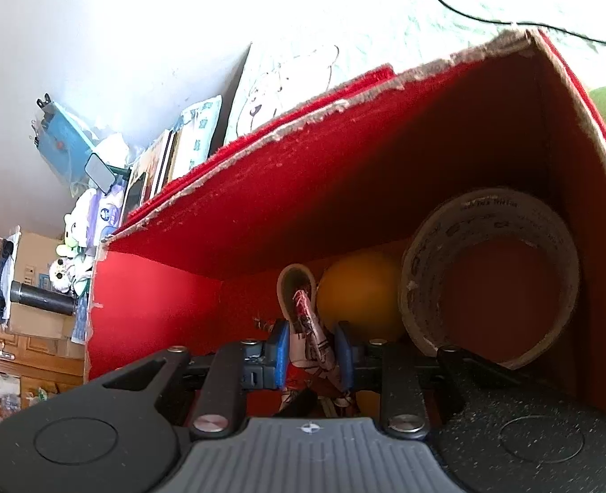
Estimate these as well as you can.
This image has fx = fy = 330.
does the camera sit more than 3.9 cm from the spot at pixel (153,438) Yes.
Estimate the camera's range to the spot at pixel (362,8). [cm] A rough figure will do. That's 34 cm.
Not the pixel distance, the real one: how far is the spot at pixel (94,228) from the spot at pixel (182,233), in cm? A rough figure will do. About 56 cm, straight-line.
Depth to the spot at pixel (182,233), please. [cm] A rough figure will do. Close to 21 cm.
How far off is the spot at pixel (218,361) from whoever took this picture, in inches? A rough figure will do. It's roughly 3 in from the lens.
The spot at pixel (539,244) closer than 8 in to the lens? Yes.
